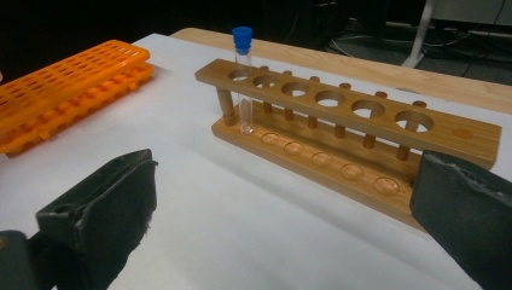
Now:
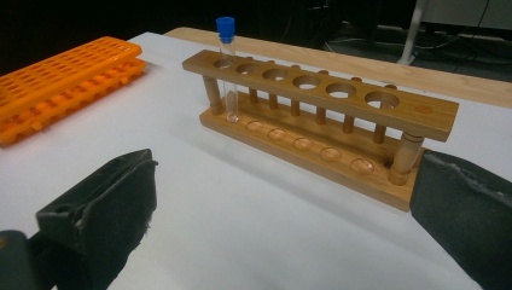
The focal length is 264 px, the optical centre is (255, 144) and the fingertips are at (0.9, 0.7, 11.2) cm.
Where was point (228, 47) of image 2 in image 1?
[244, 58]
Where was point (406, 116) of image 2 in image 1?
[443, 142]
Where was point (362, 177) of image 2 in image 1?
[387, 197]
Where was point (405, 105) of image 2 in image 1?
[440, 128]
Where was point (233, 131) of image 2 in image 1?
[247, 143]
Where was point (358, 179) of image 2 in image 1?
[383, 200]
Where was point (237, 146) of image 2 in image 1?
[252, 160]
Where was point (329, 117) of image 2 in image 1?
[348, 130]
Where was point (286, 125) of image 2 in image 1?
[303, 137]
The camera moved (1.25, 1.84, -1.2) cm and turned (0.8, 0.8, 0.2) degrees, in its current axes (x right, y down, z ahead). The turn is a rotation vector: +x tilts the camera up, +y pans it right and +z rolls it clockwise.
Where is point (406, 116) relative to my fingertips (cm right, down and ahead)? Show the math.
Same point in image 1: (443, 142)
Lens distortion: small
With the camera's turn undone = (443, 142) rotated by (-0.8, -0.8, -0.2) degrees = (437, 145)
Shift in x = 437 - 406 = 31 px
Pixels from centre = 437 - 255 = 182 px
Depth = (focal length * move right - pixels from centre * move ahead) / shift = (264 * 1.25 - 182 * (-1.2)) / 31 = (330 - (-218.4)) / 31 = 548.4 / 31 = 17.7 cm
Right of the camera = (x - centre x) * depth / focal length = (406 - 255) * 17.7 / 264 = 10.1 cm
Down from the camera = (y - centre y) * depth / focal length = (116 - 144) * 17.7 / 264 = -1.9 cm
Offset = (right, down, depth) - fingertips = (10.1, -1.9, 17.7) - (0.9, 0.7, 11.2) = (9.2, -2.6, 6.5) cm
Would the fingertips close on that exact spot? no
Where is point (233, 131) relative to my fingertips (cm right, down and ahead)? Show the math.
Same point in image 1: (247, 143)
Lens distortion: small
With the camera's turn undone = (247, 143) rotated by (-0.8, -0.8, -0.2) degrees = (243, 147)
Shift in y = 147 - 131 = 16 px
Pixels from centre = 147 - 144 = 3 px
Depth = (focal length * move down - pixels from centre * move ahead) / shift = (264 * 1.84 - 3 * (-1.2)) / 16 = (485.76 - (-3.6)) / 16 = 489.36 / 16 = 30.6 cm
Right of the camera = (x - centre x) * depth / focal length = (233 - 255) * 30.6 / 264 = -2.6 cm
Down from the camera = (y - centre y) * depth / focal length = (131 - 144) * 30.6 / 264 = -1.5 cm
Offset = (right, down, depth) - fingertips = (-2.6, -1.5, 30.6) - (0.9, 0.7, 11.2) = (-3.5, -2.2, 19.4) cm
Would the fingertips close on that exact spot? no
